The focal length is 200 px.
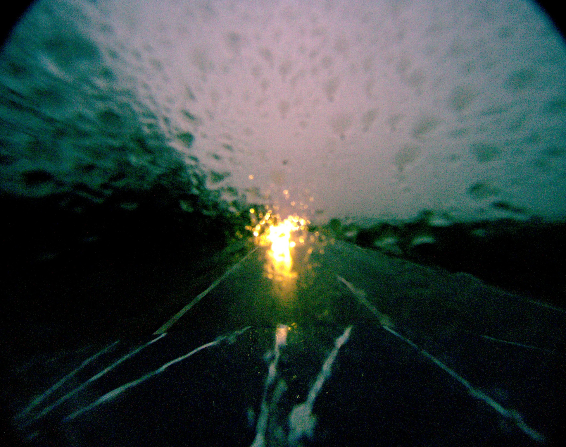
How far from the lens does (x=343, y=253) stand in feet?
35.5

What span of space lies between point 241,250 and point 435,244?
18.4 meters

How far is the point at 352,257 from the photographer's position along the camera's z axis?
9.82 metres

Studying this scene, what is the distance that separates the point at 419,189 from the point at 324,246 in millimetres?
12361

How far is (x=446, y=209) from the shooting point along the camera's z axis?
85.6 inches

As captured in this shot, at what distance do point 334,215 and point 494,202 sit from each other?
5.15 feet

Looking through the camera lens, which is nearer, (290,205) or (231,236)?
(290,205)

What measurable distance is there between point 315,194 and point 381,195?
79 cm

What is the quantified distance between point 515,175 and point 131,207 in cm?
1386

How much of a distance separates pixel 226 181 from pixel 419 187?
33.4 m

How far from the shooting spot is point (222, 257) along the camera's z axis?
38.5 ft

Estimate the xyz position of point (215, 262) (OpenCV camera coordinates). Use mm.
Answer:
(-3563, 1884, 10337)

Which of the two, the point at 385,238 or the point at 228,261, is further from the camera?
the point at 385,238

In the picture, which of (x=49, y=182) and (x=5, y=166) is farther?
(x=49, y=182)

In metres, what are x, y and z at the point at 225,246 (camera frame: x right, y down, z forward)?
(-5.43, 1.87, 18.28)

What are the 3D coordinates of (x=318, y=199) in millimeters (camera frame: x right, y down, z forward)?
(471, -356, 2700)

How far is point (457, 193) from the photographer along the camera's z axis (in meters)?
2.05

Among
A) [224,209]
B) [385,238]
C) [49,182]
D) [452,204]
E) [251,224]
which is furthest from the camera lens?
[251,224]

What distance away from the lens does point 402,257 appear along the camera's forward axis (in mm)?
10152

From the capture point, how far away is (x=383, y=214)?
2.32 metres

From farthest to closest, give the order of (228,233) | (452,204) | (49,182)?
(228,233) → (49,182) → (452,204)

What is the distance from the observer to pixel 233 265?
8.82 meters

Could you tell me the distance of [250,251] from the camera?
1293 cm
